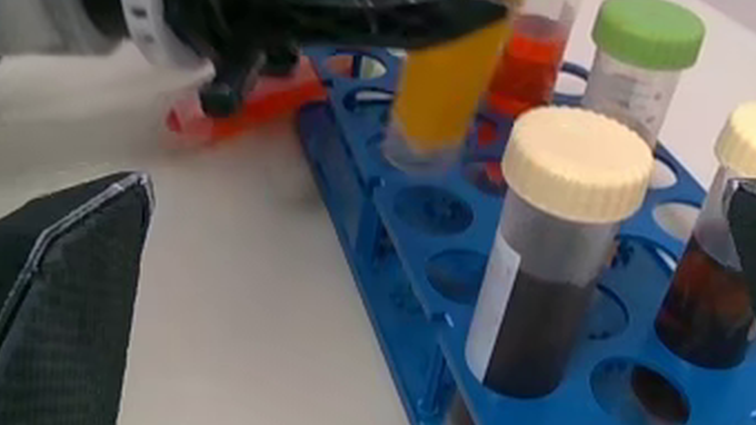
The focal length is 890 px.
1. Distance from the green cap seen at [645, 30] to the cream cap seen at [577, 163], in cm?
Best guess: 9.1 cm.
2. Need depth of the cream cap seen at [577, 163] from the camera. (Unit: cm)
20.0 cm or so.
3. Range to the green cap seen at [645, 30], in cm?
Depth: 27.2 cm.
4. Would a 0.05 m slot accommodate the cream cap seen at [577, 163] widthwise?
yes
